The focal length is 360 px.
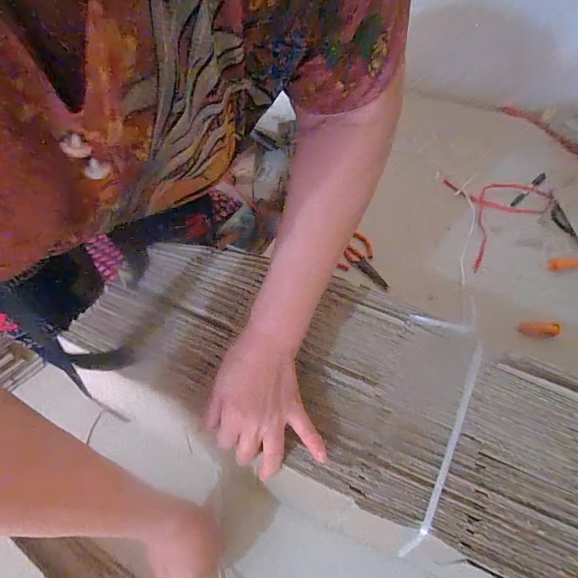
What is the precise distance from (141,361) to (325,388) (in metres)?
0.212

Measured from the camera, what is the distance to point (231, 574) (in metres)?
0.377

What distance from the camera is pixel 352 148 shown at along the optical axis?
0.301m

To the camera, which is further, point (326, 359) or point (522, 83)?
point (522, 83)

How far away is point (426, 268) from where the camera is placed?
0.653 meters

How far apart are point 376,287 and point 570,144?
0.556 m

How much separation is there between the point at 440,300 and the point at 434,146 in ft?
1.343

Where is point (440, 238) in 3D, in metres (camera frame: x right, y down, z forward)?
(0.270, -0.087, 0.666)

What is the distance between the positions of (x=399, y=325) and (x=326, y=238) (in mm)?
173

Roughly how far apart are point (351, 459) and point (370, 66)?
12.83 inches

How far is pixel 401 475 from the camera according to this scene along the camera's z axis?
0.325 metres

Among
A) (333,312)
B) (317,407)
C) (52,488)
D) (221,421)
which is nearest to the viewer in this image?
(52,488)

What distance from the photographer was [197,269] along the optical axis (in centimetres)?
48.9

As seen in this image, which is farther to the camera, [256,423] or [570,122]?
[570,122]

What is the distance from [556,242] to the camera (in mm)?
658

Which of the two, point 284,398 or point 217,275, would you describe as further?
point 217,275

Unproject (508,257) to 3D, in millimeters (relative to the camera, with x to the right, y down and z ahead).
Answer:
(405, -53, 684)

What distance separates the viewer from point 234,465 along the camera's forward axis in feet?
1.453

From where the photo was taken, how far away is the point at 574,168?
0.778 m

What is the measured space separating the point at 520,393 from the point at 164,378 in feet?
1.260

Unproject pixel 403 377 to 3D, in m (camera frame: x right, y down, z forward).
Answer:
(0.123, 0.099, 0.387)

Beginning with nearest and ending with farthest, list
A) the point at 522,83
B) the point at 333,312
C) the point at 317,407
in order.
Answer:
the point at 317,407
the point at 333,312
the point at 522,83

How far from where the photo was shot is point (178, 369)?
1.314ft
